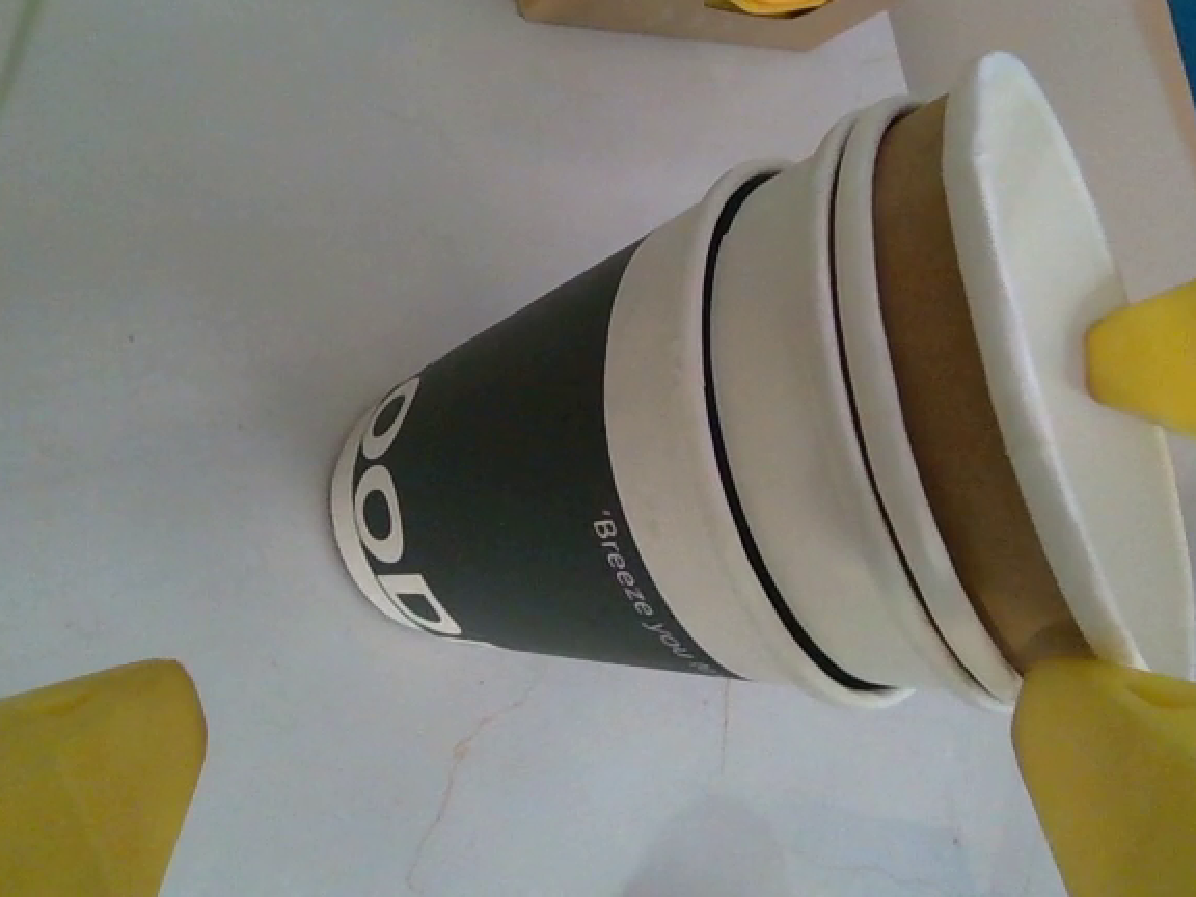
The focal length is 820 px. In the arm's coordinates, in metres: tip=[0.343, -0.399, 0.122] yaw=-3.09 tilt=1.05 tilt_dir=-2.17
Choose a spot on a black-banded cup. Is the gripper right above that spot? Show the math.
Black-banded cup: pixel (532, 503)
Spot straight below the gripper: (236, 687)
Offset right in the picture ≈ 0.006 m
Offset up in the picture ≈ 0.027 m
Picture right, in the arm's axes = (cos(yaw), sin(yaw)) = (cos(-3.09), sin(-3.09)) = (-0.999, -0.052)
Picture up, in the arm's axes = (-sin(yaw), cos(yaw)) = (0.052, -0.999)
Move = offset right · picture right + offset up · picture up = 0.006 · (-0.999, -0.052) + 0.027 · (0.052, -0.999) = (-0.005, -0.027) m
Goal = tip + move = (0.343, -0.399) + (-0.005, -0.027) = (0.338, -0.426) m
Length of the move = √((-0.005)² + (-0.027)²) = 0.027 m
Lined up (within 0.02 m)? 0.027 ≥ 0.02, so no
